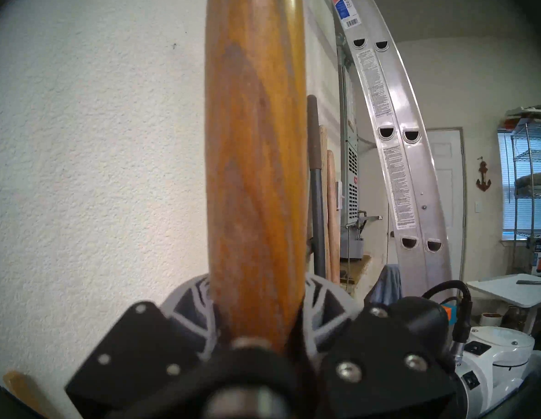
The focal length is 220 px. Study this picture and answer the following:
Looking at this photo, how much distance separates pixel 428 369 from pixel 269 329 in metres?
0.054

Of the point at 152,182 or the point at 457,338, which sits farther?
the point at 152,182

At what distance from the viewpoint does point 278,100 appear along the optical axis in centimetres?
7.3

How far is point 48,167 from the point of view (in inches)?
6.27

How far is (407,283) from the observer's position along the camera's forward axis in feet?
1.881

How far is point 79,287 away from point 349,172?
1424 mm

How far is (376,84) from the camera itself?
60.0 centimetres

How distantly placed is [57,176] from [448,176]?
297.4 cm

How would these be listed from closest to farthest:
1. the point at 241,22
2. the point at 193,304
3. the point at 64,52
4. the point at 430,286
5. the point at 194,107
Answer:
the point at 241,22, the point at 193,304, the point at 64,52, the point at 194,107, the point at 430,286

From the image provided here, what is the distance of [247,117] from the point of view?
7.2 centimetres

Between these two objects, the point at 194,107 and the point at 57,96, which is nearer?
the point at 57,96

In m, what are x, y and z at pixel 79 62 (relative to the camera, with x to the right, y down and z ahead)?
(-0.188, -0.145, 0.169)

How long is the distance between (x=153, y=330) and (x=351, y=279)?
6.075 feet

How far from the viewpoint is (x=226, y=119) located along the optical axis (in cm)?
7.3

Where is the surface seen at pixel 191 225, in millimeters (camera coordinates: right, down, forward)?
(-111, 23, 311)

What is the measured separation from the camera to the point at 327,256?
2.077 ft

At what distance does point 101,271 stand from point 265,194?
22.5 cm

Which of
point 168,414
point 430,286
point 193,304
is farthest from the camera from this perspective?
point 430,286

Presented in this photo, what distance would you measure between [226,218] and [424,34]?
3412mm

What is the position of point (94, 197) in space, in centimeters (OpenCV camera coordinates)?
(-17.5, -1.2, 19.8)

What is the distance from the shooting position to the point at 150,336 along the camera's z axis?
0.063 m

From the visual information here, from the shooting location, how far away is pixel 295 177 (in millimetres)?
79

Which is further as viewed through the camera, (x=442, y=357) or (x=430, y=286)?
(x=430, y=286)
